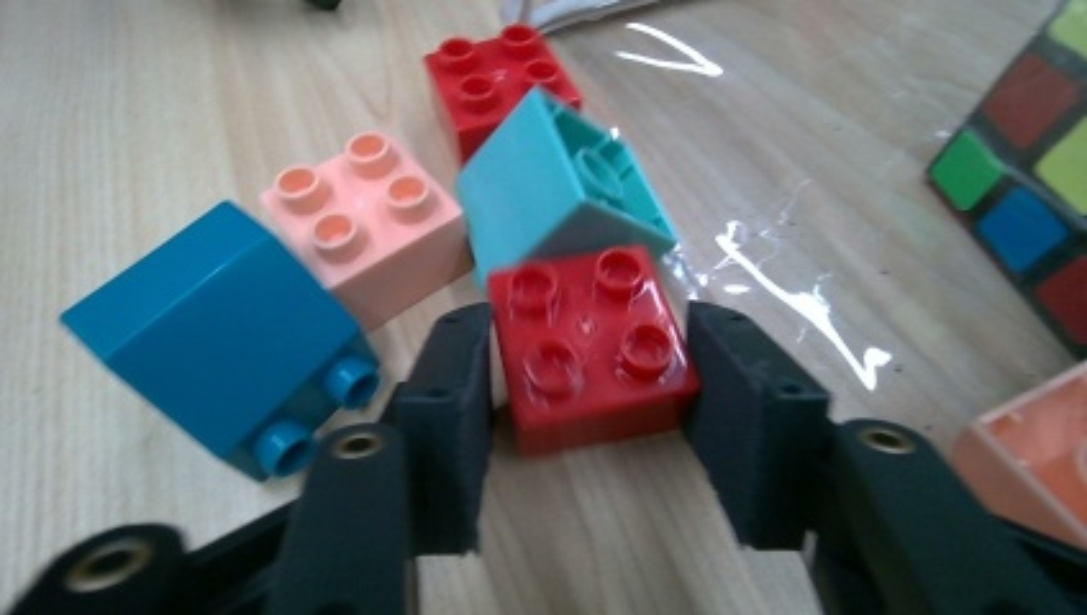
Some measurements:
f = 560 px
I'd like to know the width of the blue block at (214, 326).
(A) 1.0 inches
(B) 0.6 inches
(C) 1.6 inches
C
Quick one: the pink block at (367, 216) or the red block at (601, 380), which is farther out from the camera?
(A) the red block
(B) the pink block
B
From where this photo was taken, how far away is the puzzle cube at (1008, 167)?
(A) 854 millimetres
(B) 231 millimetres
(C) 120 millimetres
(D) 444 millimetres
C
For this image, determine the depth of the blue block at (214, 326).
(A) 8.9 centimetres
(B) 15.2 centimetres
A
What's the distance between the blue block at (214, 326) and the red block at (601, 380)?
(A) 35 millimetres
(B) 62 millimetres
B
